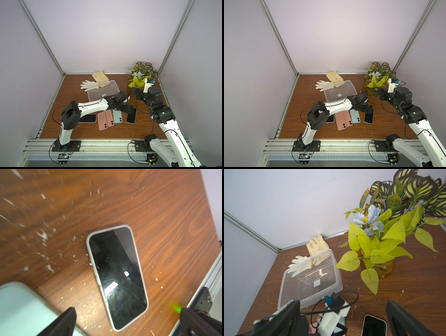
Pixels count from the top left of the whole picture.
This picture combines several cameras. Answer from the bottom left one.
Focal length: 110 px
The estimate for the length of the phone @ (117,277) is 16 cm.
